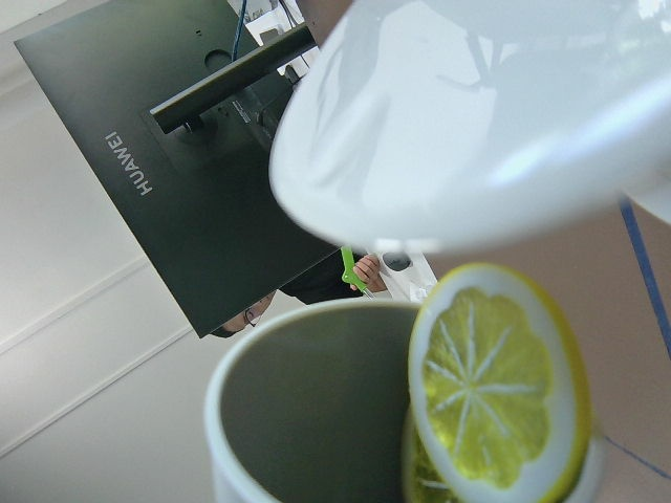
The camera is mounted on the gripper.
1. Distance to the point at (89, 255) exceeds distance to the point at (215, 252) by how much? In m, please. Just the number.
1.654
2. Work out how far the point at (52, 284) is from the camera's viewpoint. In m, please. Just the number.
2.330
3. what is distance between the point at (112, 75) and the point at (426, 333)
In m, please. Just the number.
0.747
